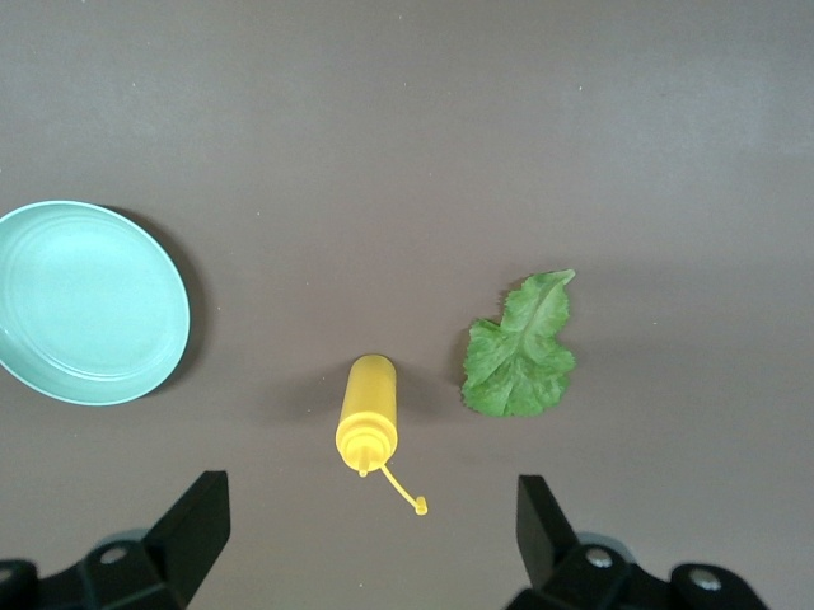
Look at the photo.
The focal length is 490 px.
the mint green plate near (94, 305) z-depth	47.5 centimetres
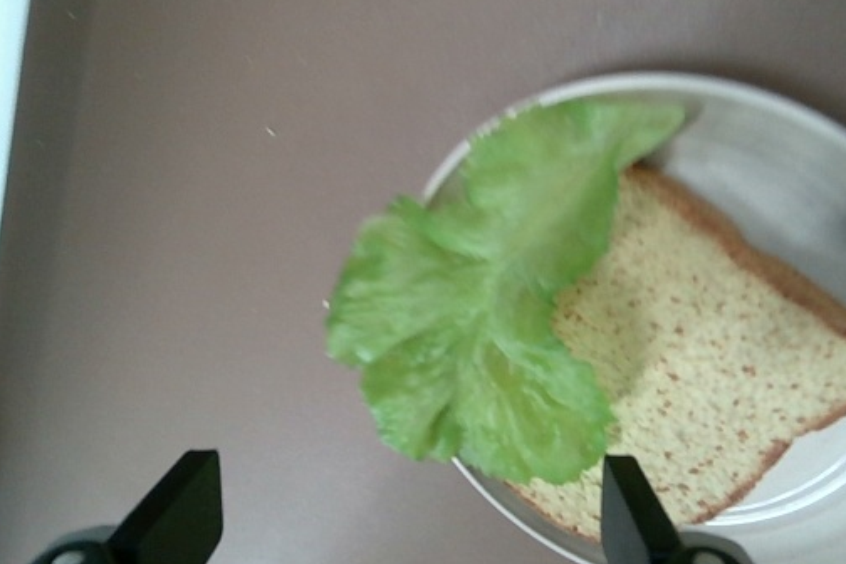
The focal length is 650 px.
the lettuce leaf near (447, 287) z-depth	23.7 centimetres
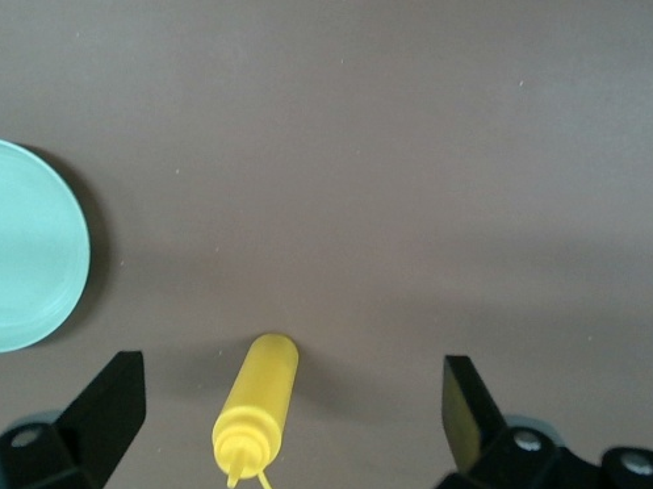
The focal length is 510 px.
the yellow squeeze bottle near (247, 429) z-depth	33.6 centimetres
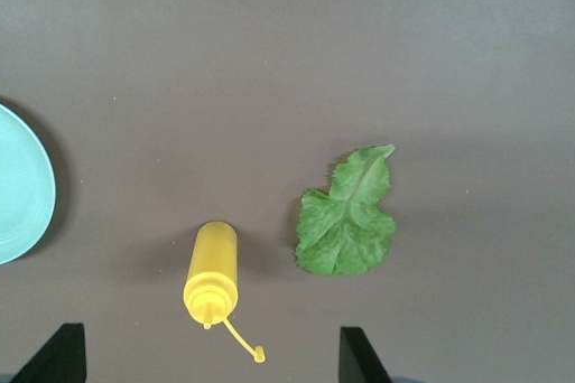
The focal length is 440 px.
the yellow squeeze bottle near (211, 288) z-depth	36.7 centimetres
